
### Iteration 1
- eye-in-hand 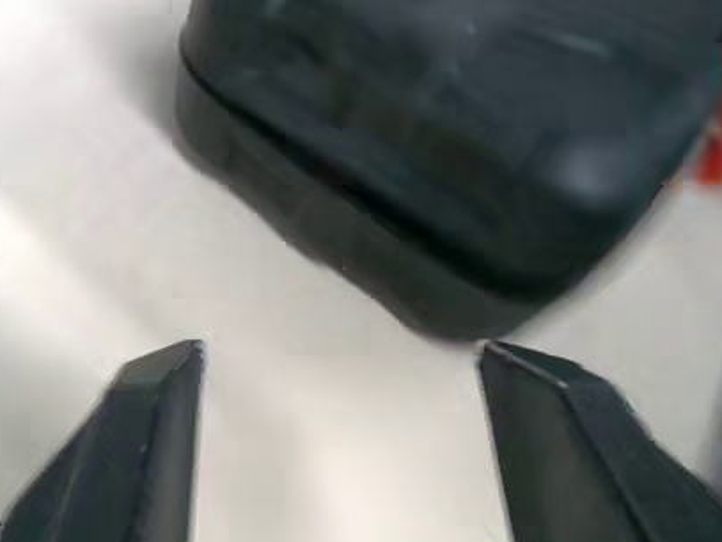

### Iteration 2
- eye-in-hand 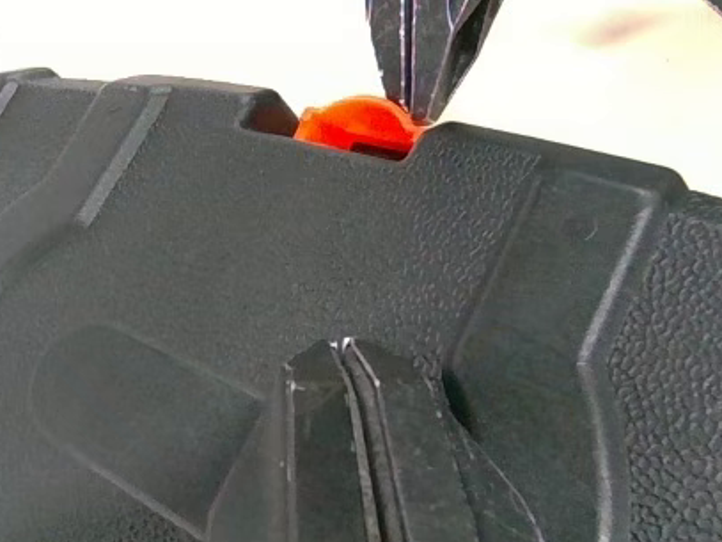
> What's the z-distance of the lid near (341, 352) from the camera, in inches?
~3.6 inches
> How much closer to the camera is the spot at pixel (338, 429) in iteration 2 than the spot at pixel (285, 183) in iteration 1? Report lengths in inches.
4.6 inches
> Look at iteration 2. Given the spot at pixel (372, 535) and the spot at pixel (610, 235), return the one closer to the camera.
the spot at pixel (372, 535)
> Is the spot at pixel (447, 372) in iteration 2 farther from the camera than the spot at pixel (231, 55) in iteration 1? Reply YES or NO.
NO
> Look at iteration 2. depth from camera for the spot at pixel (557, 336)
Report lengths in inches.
~4.0 inches
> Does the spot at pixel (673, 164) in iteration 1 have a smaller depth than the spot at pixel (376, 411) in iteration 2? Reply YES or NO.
NO
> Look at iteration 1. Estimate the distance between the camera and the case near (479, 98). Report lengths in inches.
~6.5 inches
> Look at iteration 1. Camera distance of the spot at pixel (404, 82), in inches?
~6.6 inches
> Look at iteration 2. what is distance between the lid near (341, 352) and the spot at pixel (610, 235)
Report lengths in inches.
~1.7 inches
